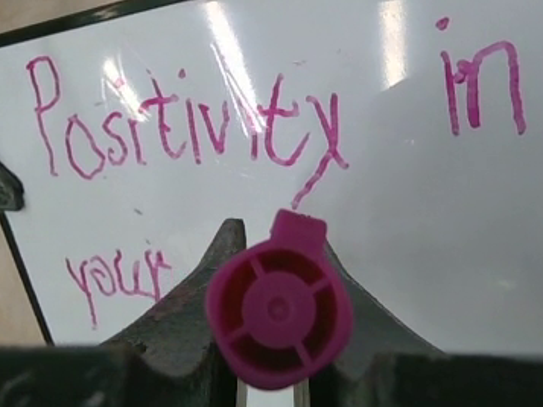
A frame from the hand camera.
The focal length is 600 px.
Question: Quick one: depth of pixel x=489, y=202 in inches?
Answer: 6.9 inches

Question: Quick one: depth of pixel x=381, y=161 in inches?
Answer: 7.3 inches

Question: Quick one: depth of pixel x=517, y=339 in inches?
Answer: 7.4 inches

